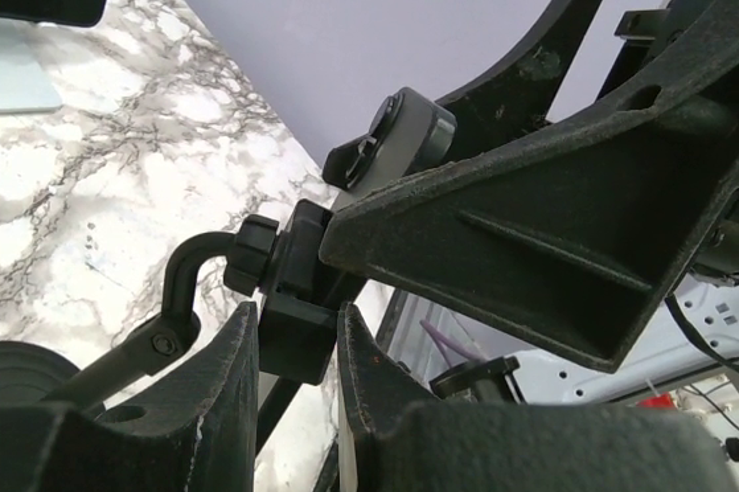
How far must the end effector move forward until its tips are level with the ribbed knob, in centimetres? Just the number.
2.7
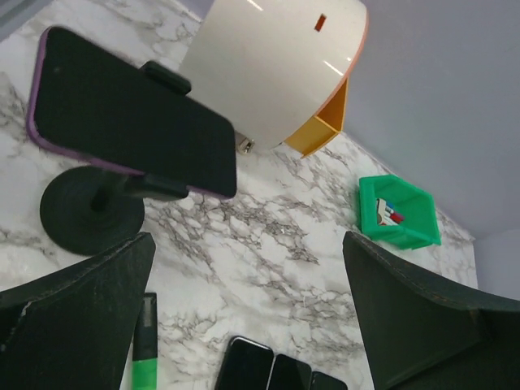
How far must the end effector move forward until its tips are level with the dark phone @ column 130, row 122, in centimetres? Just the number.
7.5
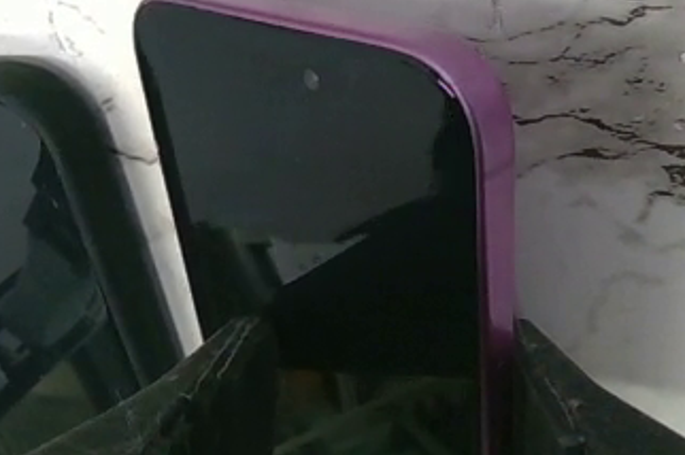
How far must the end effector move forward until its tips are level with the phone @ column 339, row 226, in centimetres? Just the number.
0.5
